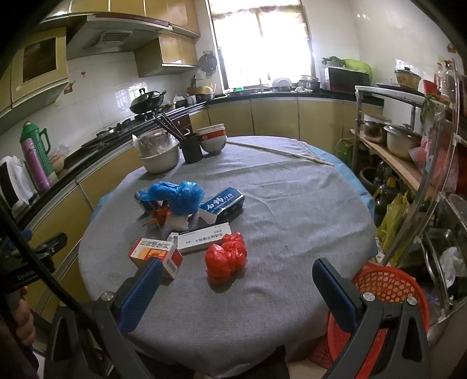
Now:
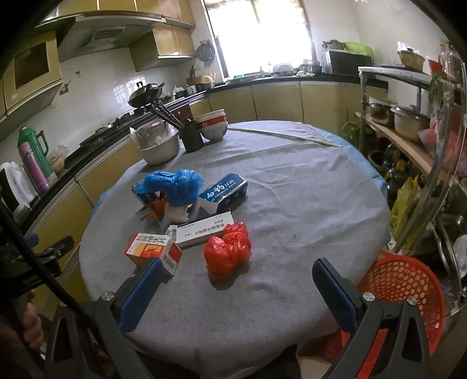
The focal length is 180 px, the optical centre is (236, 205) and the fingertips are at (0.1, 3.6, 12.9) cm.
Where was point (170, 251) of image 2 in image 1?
[172, 256]
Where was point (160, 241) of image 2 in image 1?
[164, 246]
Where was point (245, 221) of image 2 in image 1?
[242, 231]
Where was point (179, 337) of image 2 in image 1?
[182, 335]
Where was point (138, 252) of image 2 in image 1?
[142, 255]
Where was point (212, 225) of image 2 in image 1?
[211, 234]
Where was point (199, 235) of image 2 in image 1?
[199, 243]
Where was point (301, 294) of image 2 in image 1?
[292, 298]
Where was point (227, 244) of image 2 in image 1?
[226, 251]
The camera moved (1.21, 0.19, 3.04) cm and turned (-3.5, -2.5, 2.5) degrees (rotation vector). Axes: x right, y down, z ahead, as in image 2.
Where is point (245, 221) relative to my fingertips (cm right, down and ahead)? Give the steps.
In image 1: (242, 231)
Lens distortion: small
With the camera's turn undone = (242, 231) rotated by (3.5, 2.5, -2.5) degrees = (251, 219)
Disparity in x = 251 - 245 = 6 px, too small to triangulate
Depth ~ 31.0 cm
Right of the camera = (x - centre x) * depth / focal length = (245 - 236) * 31.0 / 180 = 1.6 cm
Down from the camera = (y - centre y) * depth / focal length = (221 - 205) * 31.0 / 180 = 2.8 cm
Offset = (right, down, depth) - fingertips = (1.6, 2.8, 31.0) - (0.1, 3.6, 12.9) = (1.5, -0.8, 18.1) cm
If I closed now, would that point be between the fingertips? no
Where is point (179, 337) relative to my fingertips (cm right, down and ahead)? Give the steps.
In image 1: (182, 335)
Lens distortion: large, but it has little effect on this depth
With the camera's turn undone = (182, 335) rotated by (3.5, 2.5, -2.5) degrees = (198, 320)
Disparity in x = 198 - 179 = 19 px
Pixels from centre = 198 - 236 = -38 px
Depth = (focal length * move right - pixels from centre * move ahead) / disparity = (180 * 1.21 - (-38) * 3.04) / 19 = (217.8 - (-115.52)) / 19 = 333.32 / 19 = 17.5 cm
Right of the camera ~ -7.2 cm
Down from the camera ~ 16.8 cm
Offset = (right, down, depth) - fingertips = (-7.2, 16.8, 17.5) - (0.1, 3.6, 12.9) = (-7.3, 13.2, 4.6) cm
If I closed now, would that point be between the fingertips? no
